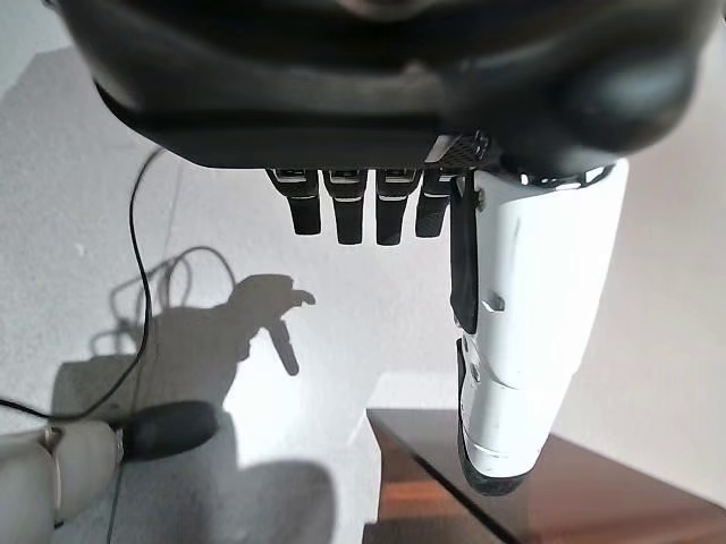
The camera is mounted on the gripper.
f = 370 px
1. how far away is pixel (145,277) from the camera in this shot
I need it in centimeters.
46.7 cm
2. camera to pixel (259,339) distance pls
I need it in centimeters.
50.0 cm
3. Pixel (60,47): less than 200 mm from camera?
no
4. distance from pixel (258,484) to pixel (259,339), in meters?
0.179 m
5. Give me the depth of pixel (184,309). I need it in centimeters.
47.5 cm
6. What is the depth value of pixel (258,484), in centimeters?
46.3 cm
